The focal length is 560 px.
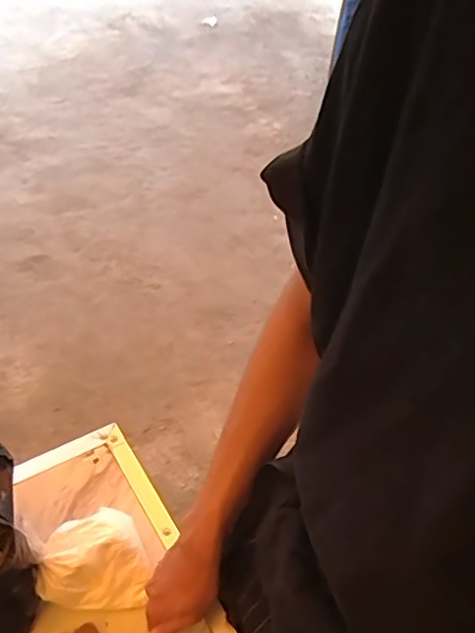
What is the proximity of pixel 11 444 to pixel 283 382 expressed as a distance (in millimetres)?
1251

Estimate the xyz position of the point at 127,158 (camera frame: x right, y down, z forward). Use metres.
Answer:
(-0.465, -0.640, 2.518)

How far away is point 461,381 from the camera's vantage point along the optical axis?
252 mm

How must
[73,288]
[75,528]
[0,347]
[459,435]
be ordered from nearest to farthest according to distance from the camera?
[459,435] → [75,528] → [0,347] → [73,288]

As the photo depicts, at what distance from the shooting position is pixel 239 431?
1.623ft

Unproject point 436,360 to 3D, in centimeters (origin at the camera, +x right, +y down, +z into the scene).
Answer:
(9.4, 2.2, 26.6)

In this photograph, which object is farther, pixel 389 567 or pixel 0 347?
pixel 0 347

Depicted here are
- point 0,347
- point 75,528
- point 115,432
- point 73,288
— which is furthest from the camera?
point 73,288

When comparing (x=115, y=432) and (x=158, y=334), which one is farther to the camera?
(x=158, y=334)

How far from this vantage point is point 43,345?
1.77m

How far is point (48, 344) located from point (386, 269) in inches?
64.36

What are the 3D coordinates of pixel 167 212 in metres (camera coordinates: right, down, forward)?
(-0.271, -0.387, 2.285)

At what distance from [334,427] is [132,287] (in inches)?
67.09

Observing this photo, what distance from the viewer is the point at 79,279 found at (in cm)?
200.4

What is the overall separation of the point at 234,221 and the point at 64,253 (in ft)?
2.18

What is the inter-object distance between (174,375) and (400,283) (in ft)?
4.85

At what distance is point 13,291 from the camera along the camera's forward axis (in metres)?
1.95

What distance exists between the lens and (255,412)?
1.607 feet

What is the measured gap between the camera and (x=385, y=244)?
0.968ft

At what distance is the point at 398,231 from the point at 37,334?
1.68 meters

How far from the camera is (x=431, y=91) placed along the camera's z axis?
10.25 inches

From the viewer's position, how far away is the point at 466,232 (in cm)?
25.3
